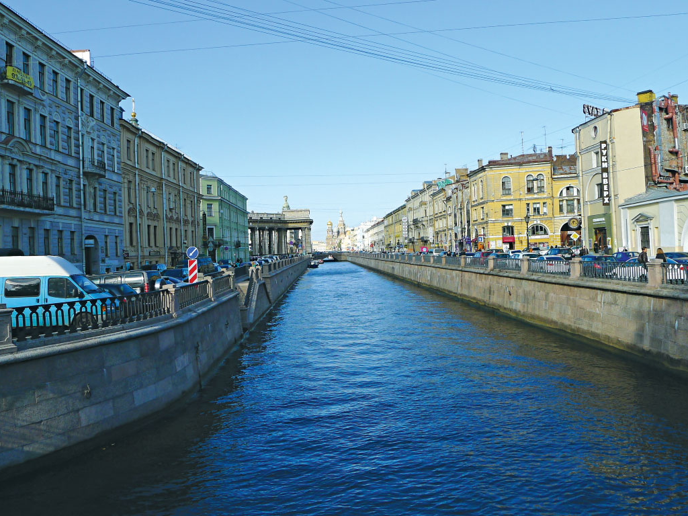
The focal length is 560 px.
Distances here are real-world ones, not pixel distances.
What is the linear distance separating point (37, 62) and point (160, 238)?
2270 cm

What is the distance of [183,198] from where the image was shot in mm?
59032

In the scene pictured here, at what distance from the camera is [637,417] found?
42.3 ft

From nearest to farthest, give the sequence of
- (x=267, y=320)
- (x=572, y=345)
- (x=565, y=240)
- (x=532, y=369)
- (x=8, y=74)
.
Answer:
(x=532, y=369), (x=572, y=345), (x=8, y=74), (x=267, y=320), (x=565, y=240)

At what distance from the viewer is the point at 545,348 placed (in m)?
21.4

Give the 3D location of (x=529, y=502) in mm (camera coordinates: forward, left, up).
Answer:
(9107, -3045, -4017)

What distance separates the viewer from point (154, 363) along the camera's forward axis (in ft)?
43.0

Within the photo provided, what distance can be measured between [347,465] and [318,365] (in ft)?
29.7

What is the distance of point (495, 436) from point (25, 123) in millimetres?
29252

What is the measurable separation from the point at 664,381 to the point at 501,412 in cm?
546

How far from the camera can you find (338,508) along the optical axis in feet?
30.1

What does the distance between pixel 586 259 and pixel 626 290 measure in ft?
31.4

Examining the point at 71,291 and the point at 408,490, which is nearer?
the point at 408,490

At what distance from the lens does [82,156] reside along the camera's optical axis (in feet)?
119

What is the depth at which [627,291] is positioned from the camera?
18596 mm

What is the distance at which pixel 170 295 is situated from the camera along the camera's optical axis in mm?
14963

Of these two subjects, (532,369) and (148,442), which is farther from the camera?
(532,369)

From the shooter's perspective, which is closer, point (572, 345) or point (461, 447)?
point (461, 447)

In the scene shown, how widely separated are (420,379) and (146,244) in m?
36.9

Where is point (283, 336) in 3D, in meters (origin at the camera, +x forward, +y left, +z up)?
(26.67, 2.89, -3.76)

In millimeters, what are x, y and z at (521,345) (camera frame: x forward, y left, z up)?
(22189, -7121, -3514)

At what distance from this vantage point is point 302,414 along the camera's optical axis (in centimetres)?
1408

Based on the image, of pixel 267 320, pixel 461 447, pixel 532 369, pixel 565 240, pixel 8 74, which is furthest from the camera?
pixel 565 240
